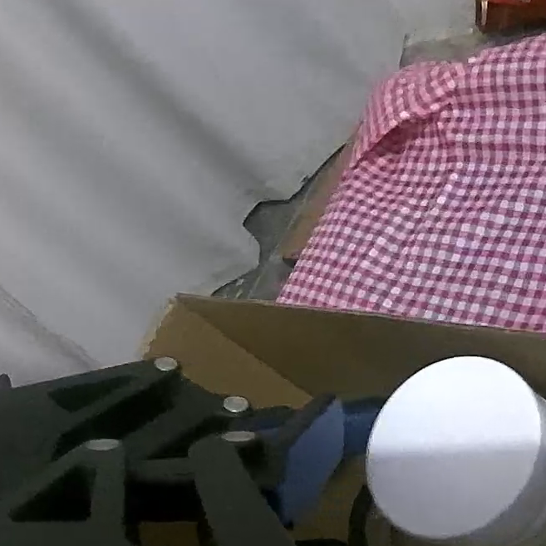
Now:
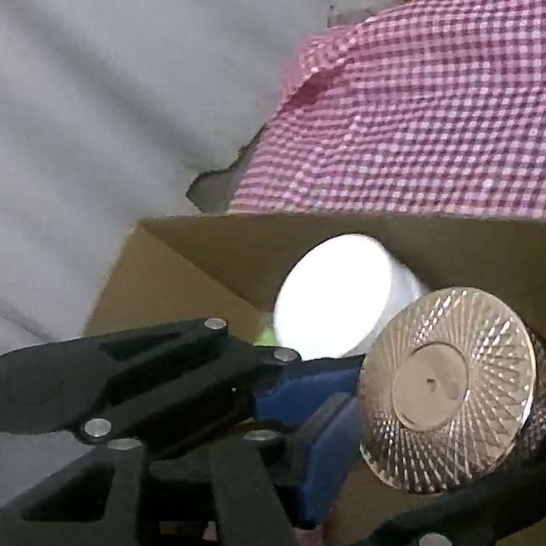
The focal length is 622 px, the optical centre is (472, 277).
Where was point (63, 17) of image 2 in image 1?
[125, 28]
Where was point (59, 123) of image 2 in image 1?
[114, 139]
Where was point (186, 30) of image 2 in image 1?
[254, 52]
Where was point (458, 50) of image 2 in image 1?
out of view
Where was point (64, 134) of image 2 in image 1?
[119, 151]
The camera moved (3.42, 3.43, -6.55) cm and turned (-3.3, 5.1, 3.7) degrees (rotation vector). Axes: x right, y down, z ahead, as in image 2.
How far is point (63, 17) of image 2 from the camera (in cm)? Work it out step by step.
Same point in image 1: (125, 28)
Lens distortion: too large to triangulate
Depth by eye ≈ 96.8 cm
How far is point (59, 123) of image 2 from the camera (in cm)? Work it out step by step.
Same point in image 1: (114, 139)
Lens distortion: too large to triangulate
Depth by eye ≈ 102.9 cm
